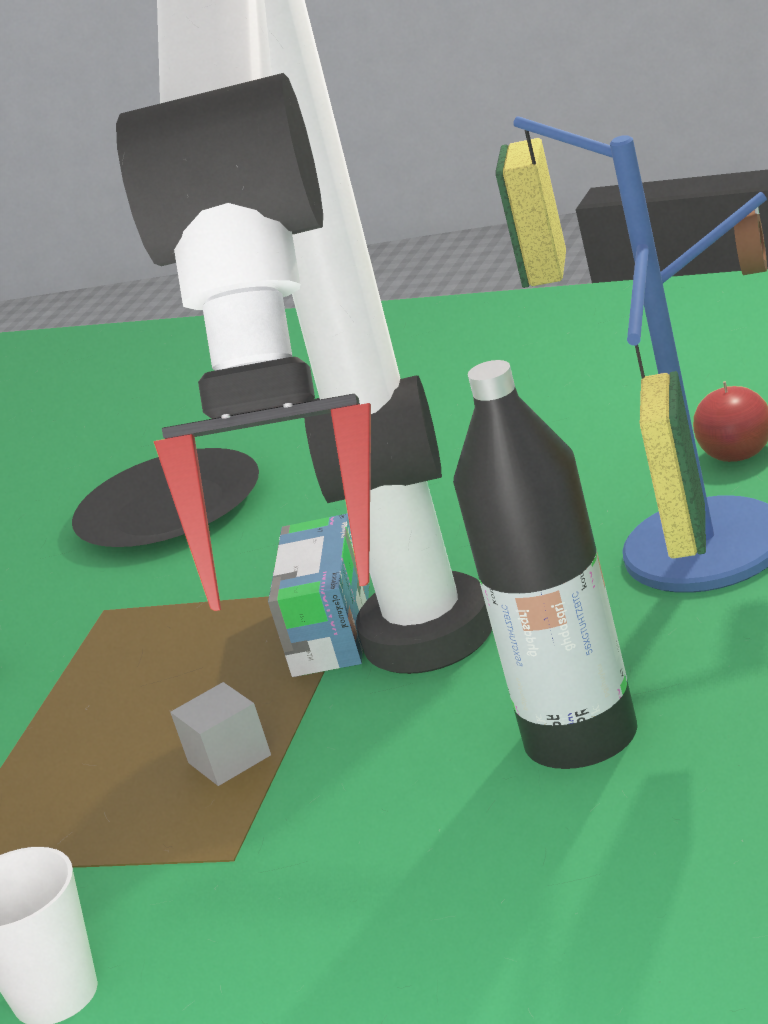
Looking through the camera, the sponge at (673,464) is about 1.5 m away.
Along the optical axis, the plate at (150,504) is offset behind the point at (181,159) by 1.0 m.
The z-distance from the camera to the point at (356,641) is 1.8 m.
When the point at (447,570) and the cup at (43,940) are compared by camera distance, the farther is the point at (447,570).
A string stretched from the cup at (43,940) to the point at (443,483) would measure 0.7 m.
Comparing the point at (73,888) with the point at (735,397), the nearer to the camera is the point at (73,888).
The estimated depth of the point at (510,845) from the camera is 1.5 m.
